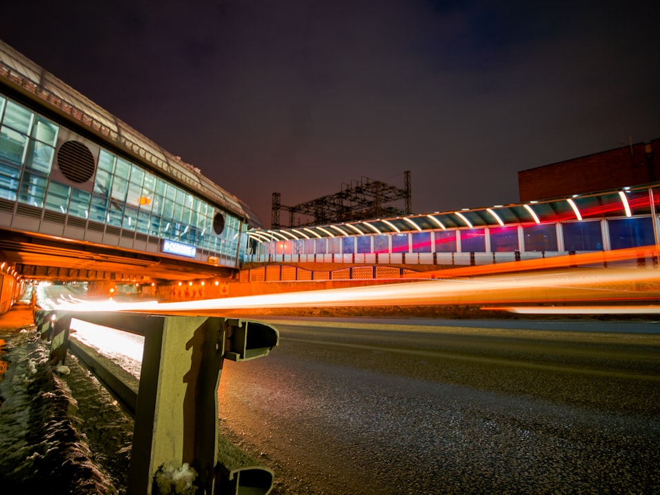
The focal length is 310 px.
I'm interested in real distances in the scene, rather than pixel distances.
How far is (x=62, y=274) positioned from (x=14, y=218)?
17295 mm

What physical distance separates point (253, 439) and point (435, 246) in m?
29.5

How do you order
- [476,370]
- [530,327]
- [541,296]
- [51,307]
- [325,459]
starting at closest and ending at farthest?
[325,459]
[476,370]
[530,327]
[541,296]
[51,307]

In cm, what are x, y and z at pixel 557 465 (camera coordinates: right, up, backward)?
(148, -142, -207)

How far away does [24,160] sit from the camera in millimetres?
17899

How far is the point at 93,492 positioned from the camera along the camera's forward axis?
5.25ft

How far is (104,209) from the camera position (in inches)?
917

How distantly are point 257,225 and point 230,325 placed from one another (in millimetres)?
60489

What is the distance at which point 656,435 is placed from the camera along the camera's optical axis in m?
2.50

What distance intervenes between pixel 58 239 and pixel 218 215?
20.6 m

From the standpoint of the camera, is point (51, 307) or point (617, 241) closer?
point (617, 241)

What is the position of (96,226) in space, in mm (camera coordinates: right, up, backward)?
(-17705, 1561, -22521)

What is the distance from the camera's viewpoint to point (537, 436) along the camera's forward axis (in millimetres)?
2507

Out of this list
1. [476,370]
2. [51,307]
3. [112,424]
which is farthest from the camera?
[51,307]

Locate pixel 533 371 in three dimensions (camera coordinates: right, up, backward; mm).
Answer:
(2926, -1796, -4572)

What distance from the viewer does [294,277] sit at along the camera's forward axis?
31.5 m

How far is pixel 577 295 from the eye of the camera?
1634 centimetres

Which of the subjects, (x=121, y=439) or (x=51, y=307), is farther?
(x=51, y=307)

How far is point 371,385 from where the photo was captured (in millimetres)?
3944

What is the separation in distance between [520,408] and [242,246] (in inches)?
1738

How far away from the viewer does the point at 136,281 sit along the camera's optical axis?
40.8 metres

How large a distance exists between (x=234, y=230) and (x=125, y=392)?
42.6m

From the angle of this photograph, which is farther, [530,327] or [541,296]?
[541,296]
